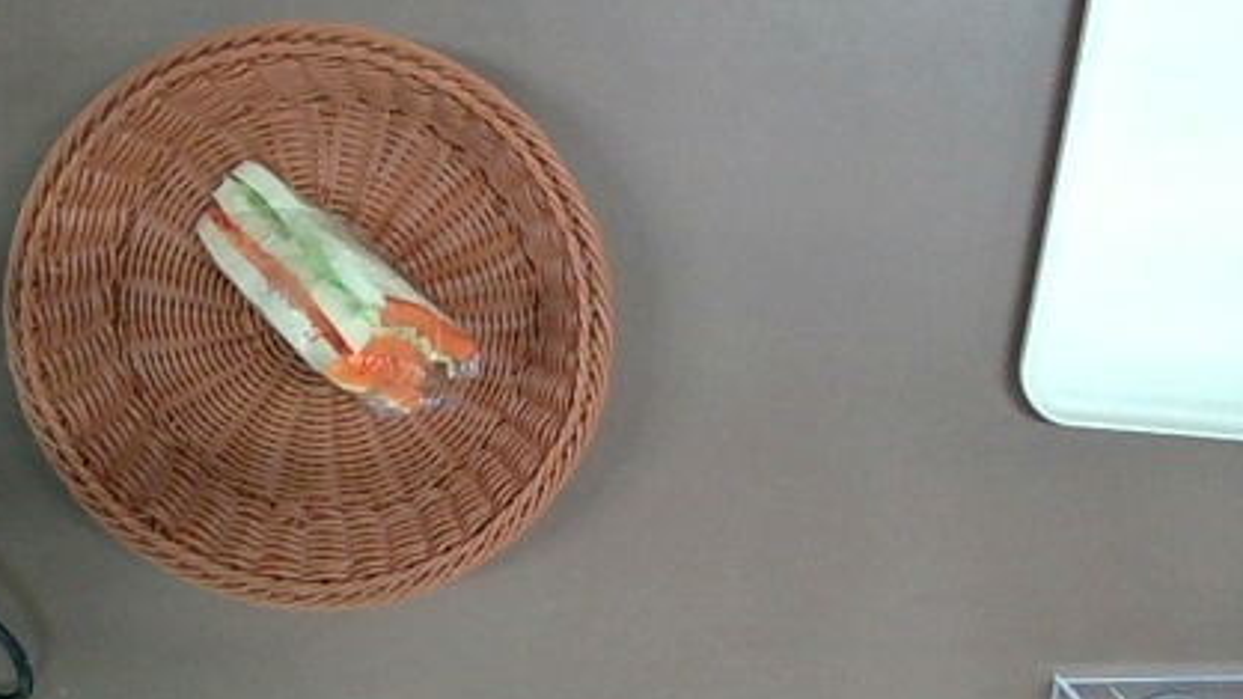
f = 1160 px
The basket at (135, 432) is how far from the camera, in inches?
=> Maybe 23.4in.
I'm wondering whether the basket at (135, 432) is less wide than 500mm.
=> Yes.
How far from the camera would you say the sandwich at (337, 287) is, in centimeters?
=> Depth: 50.4cm.
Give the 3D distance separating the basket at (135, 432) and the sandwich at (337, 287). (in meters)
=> Looks like 0.171m.
